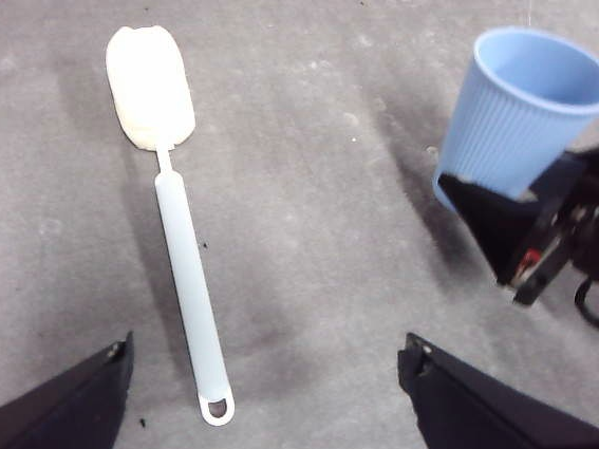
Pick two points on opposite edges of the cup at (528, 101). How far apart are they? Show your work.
True size ≈ 10.3 cm
Edges: (500, 193), (550, 34)
Apparent size = √((550 - 500)² + (193 - 34)²) = 167 px
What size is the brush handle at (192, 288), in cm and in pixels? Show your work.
True size ≈ 17.3 cm
Edges: (167, 164), (220, 423)
Apparent size = √((220 - 167)² + (423 - 164)²) = 264 px
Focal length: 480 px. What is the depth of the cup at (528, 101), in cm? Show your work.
Distance = focal length · true size / apparent size = 480 · 10.3 / 167 = 29.6 cm
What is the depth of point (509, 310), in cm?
36.6
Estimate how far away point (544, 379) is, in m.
0.344
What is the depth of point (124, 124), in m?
0.339
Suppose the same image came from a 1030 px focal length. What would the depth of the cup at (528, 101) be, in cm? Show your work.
Distance = focal length · true size / apparent size = 1030 · 10.3 / 167 = 63.5 cm
